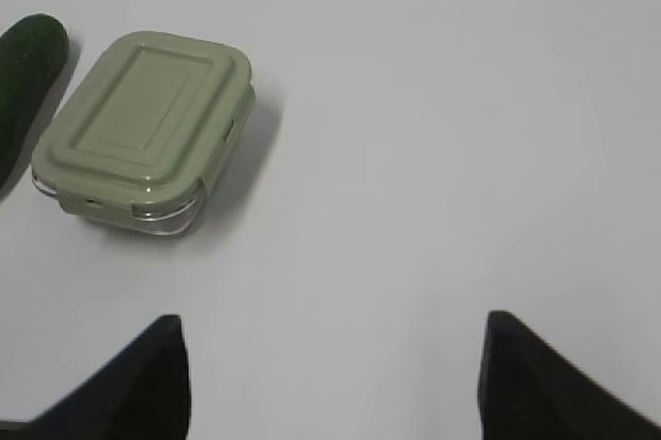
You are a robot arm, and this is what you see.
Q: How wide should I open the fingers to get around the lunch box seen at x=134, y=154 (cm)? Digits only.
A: 9.7
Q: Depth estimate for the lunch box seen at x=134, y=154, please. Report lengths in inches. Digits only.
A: 13.7
